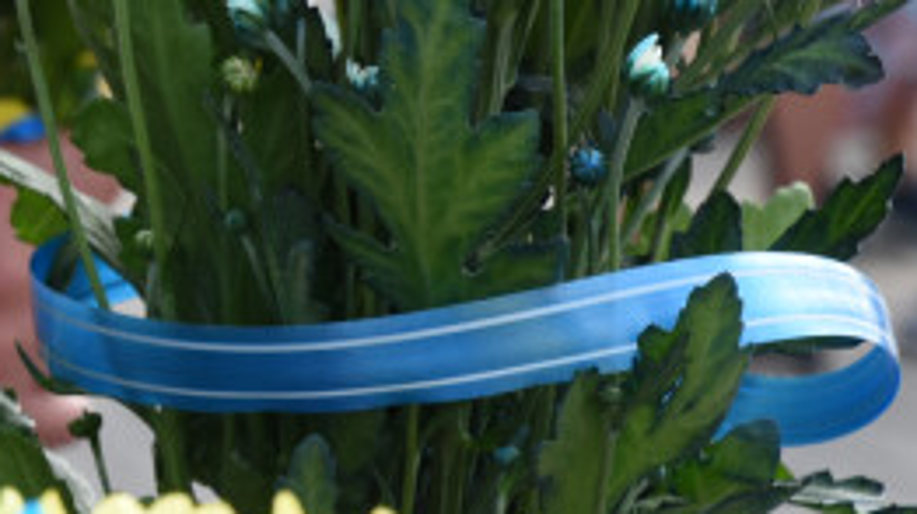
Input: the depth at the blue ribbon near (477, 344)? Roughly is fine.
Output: About 99 cm.
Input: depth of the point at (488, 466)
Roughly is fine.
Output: 103 cm.
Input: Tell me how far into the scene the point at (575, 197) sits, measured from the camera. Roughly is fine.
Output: About 102 cm from the camera.
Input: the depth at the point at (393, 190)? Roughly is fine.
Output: Roughly 99 cm from the viewpoint.
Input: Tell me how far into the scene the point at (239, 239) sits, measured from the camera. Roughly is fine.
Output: About 104 cm.
